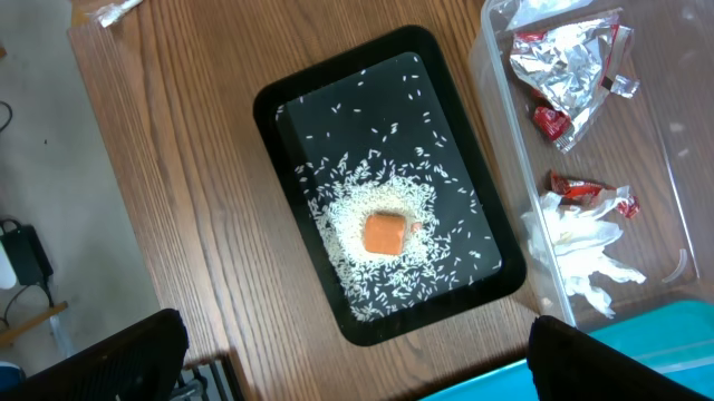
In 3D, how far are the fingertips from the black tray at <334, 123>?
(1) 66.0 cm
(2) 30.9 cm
2
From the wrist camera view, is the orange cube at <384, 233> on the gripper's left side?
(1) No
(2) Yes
1
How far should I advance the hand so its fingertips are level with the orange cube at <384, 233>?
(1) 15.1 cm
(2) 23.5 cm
2
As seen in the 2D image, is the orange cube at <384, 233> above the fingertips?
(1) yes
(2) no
1
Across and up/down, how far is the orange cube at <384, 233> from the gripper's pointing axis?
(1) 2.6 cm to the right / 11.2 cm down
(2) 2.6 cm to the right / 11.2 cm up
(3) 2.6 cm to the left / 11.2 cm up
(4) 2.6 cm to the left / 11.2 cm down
1
